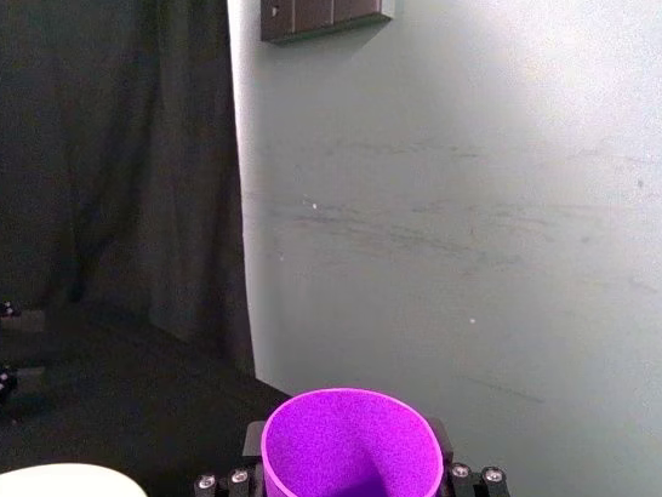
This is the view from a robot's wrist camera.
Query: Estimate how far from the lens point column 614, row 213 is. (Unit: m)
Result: 0.564 m
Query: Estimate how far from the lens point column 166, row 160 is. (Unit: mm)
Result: 889 mm
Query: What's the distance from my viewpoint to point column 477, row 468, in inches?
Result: 28.7 in
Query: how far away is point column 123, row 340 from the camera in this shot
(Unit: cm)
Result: 67.1 cm
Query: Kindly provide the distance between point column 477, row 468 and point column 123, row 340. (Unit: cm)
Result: 56.6 cm
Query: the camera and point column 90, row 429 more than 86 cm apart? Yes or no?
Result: No
